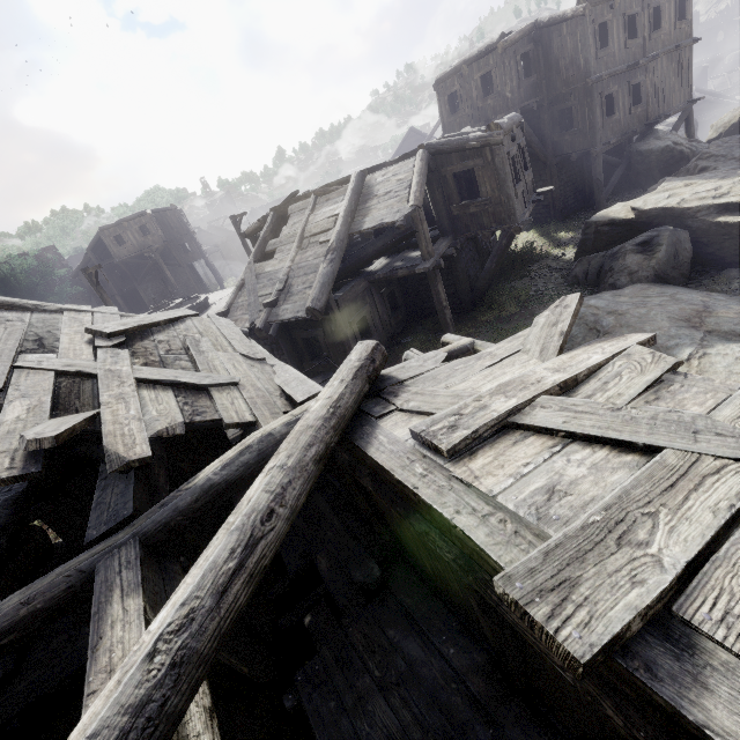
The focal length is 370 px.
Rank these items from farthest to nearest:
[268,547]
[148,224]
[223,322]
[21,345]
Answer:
[148,224], [223,322], [21,345], [268,547]

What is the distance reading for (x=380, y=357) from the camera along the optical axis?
178 inches

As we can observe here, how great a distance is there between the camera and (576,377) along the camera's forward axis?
3691 mm

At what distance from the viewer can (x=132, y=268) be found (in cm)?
3725

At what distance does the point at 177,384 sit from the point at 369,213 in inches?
361

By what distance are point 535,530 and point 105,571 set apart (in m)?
3.62

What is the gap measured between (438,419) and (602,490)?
1351 mm

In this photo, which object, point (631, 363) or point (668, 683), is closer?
point (668, 683)

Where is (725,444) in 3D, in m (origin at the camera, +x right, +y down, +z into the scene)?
(2.38, 0.50, 2.48)

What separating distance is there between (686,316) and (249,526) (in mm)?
9943

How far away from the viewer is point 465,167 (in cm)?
1176

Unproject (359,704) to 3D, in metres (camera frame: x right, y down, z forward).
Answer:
(-0.13, 3.95, 4.36)

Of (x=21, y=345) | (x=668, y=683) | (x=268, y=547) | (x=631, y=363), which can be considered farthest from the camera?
(x=21, y=345)

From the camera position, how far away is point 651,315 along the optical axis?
27.9ft

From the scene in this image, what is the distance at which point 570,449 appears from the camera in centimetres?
286

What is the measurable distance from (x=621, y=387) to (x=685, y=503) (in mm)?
1541

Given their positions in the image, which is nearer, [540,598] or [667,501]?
[540,598]

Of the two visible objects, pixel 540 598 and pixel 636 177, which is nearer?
pixel 540 598

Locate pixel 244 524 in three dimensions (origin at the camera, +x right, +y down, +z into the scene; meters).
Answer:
(-0.90, 1.11, 2.65)

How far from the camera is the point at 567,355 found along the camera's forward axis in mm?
4234

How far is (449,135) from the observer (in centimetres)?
1345

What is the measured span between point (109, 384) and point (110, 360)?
2.23 ft

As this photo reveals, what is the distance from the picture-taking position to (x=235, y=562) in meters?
2.46
